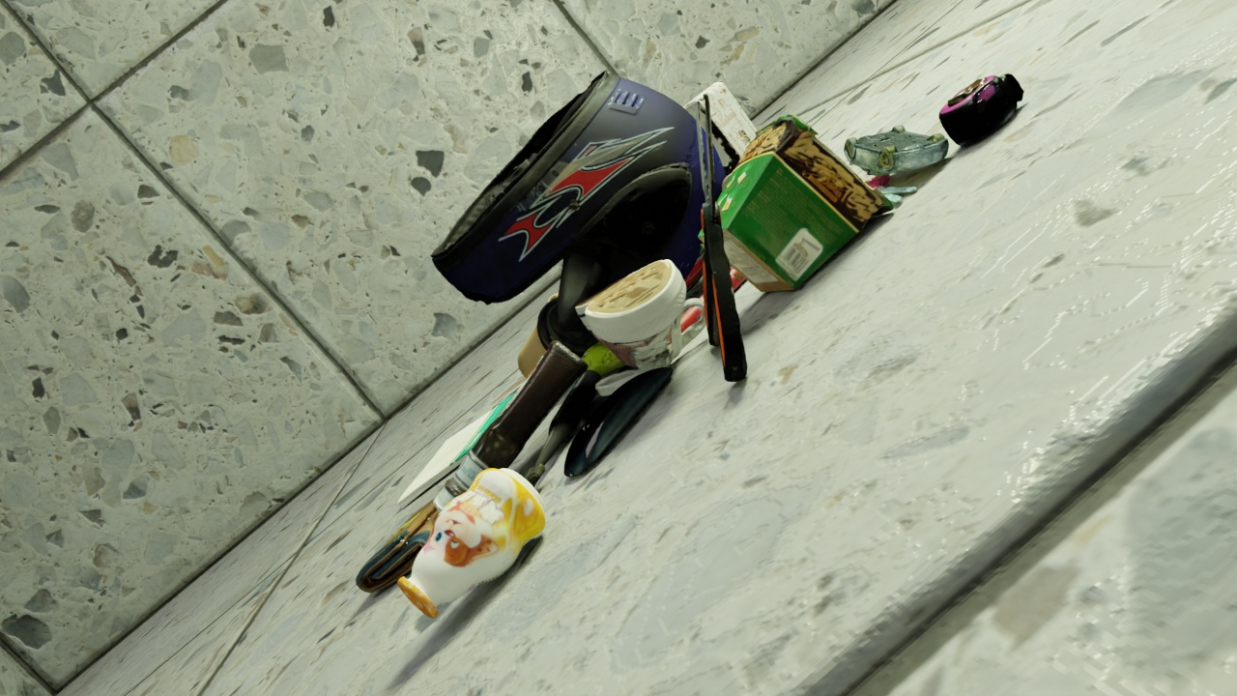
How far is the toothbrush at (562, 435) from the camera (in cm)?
83.2
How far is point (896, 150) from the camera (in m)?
0.762
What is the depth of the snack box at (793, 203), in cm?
74.6
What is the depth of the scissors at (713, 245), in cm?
66.0
